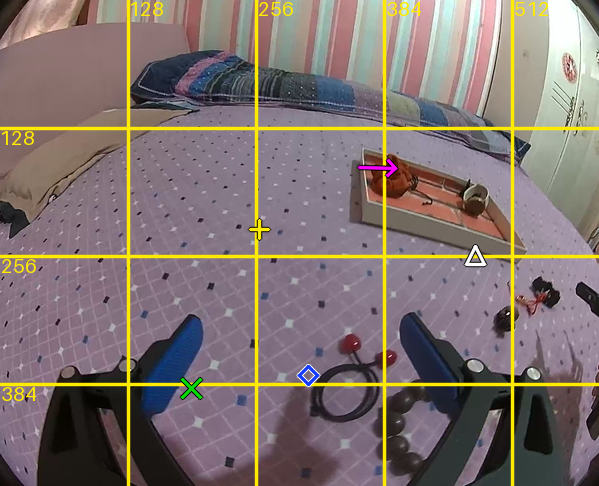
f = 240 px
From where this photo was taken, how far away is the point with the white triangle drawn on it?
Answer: Roughly 0.317 m.
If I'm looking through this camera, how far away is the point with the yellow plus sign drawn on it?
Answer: Roughly 0.301 m.
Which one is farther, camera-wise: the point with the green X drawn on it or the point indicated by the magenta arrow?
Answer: The point indicated by the magenta arrow.
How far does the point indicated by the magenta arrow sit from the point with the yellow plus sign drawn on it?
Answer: Roughly 0.290 m.
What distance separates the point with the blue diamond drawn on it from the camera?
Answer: Roughly 0.170 m.
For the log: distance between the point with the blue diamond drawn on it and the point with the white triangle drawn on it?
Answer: Roughly 0.323 m.
